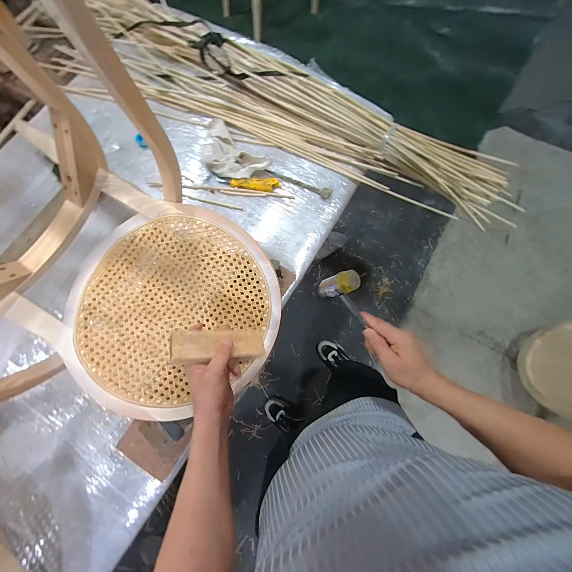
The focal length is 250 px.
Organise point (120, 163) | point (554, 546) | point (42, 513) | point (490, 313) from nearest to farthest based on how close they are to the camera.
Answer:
point (554, 546), point (42, 513), point (120, 163), point (490, 313)

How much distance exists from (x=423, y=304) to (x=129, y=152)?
1.48m

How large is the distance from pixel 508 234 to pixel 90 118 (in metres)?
1.97

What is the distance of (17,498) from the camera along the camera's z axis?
548 millimetres

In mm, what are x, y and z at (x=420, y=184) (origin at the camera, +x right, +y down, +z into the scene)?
(378, -283, 693)

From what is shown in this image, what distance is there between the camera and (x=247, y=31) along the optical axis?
5.984 ft

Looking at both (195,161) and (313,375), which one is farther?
(313,375)

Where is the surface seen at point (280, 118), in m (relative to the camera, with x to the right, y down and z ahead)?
(-0.015, -0.496, 0.736)

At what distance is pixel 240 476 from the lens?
1.21 metres

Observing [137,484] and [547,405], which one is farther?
[547,405]

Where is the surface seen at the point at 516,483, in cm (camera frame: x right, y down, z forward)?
(19.2, 16.5, 20.6)

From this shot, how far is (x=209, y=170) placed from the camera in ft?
2.35

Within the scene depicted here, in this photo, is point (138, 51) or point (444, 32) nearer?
point (138, 51)

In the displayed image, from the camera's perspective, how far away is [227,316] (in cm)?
56.1

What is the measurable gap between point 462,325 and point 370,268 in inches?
22.58

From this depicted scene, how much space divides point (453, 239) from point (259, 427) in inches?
59.07

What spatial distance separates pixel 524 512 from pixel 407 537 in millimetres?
87

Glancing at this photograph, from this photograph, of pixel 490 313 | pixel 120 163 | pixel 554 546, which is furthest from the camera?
pixel 490 313

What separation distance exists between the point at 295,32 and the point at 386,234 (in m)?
1.54

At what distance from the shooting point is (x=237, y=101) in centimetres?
75.1

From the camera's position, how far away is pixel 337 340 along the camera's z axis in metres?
1.36

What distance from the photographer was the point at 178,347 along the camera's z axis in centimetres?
39.7

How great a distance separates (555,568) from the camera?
0.489 ft
